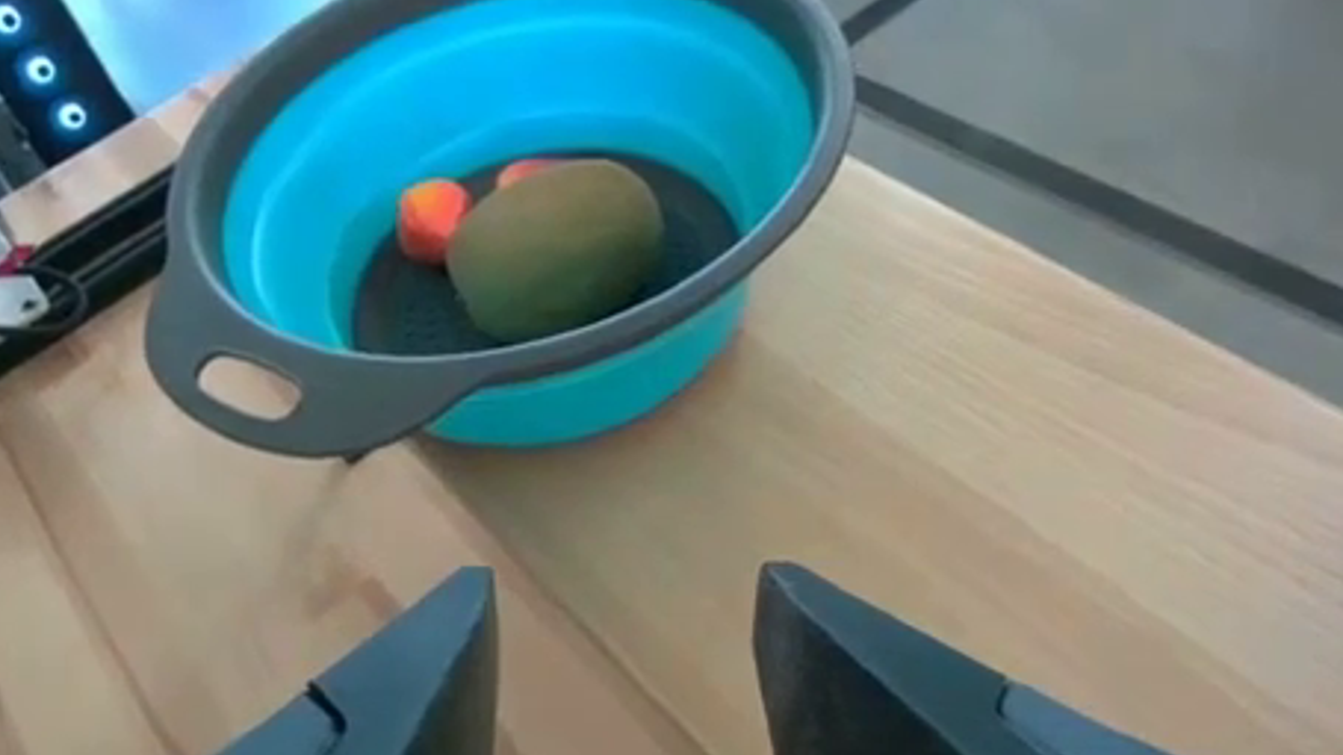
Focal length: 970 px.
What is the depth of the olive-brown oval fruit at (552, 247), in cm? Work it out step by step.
True span ≈ 6.9 cm
Opposite edges: (449, 277), (662, 216)
Span in pixels = √((662 - 449)² + (277 - 216)²) = 222 px
Distance from the camera = focal length × true span / span in pixels = 970 × 6.9 / 222 = 30.1 cm
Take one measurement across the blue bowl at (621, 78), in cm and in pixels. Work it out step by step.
True span ≈ 18.8 cm
Opposite edges: (168, 206), (832, 176)
Span in pixels = √((832 - 168)² + (206 - 176)²) = 665 px
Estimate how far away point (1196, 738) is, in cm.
22.3
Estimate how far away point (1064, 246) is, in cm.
163.0
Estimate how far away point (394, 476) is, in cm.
50.4
